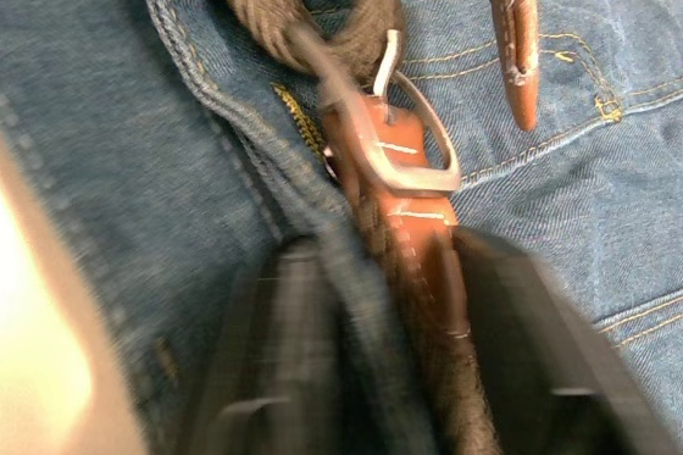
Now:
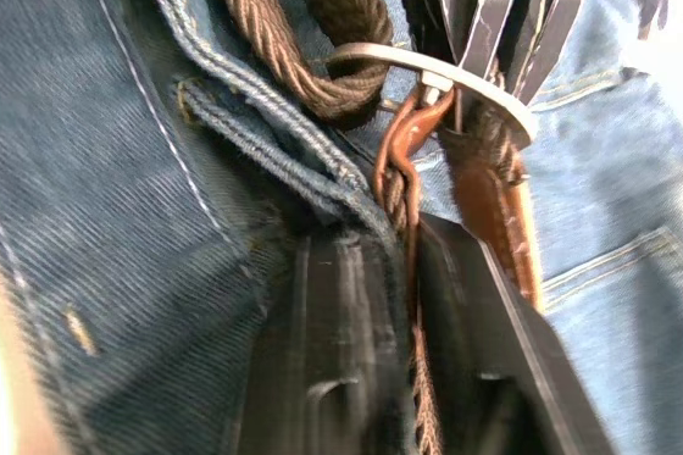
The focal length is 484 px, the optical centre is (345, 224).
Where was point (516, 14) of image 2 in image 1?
moved
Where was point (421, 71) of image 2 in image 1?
moved
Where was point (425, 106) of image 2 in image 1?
moved
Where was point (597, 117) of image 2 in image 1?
out of view
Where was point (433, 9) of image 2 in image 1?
moved
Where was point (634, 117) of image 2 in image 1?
out of view
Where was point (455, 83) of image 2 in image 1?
moved
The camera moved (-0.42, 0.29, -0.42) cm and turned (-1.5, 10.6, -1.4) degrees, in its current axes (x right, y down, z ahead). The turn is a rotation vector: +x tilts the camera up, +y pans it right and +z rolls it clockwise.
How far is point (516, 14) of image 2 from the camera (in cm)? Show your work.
Same point in image 1: it moved, so can't triangulate
Depth by eye ≈ 9.7 cm
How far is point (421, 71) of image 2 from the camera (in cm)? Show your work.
Same point in image 1: it moved, so can't triangulate
Depth by eye ≈ 8.8 cm
